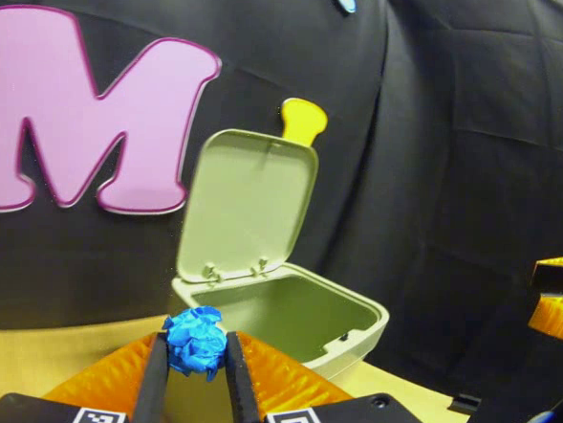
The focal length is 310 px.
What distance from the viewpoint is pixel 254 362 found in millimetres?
108

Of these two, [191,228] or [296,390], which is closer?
[296,390]

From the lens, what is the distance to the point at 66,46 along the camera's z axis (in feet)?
0.838

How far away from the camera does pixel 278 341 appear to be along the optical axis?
0.464 m

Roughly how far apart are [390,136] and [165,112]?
32.95 inches

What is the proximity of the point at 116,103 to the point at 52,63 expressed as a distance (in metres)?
0.114

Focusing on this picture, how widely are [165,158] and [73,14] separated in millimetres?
284

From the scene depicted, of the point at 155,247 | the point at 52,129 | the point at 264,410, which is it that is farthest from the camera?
the point at 155,247

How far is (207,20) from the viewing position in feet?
1.323

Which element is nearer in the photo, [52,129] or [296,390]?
[296,390]

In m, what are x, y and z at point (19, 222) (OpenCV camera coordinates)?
(-0.342, 0.022, 0.296)

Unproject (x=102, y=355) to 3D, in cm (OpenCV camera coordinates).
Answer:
(-29.7, 30.5, 42.5)

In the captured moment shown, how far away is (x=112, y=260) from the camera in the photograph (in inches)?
17.42

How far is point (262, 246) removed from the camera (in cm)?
43.1

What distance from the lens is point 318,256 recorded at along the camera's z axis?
99.2 centimetres

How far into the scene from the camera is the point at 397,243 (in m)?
0.973

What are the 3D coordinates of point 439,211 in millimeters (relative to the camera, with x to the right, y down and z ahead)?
(523, 4, 906)

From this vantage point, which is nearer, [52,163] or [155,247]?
[52,163]

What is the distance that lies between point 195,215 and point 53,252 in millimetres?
245

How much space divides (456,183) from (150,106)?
2.995ft

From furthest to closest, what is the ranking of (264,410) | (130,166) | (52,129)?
(130,166) → (52,129) → (264,410)

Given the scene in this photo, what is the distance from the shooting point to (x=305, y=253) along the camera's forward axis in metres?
0.906

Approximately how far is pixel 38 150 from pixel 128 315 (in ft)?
1.304
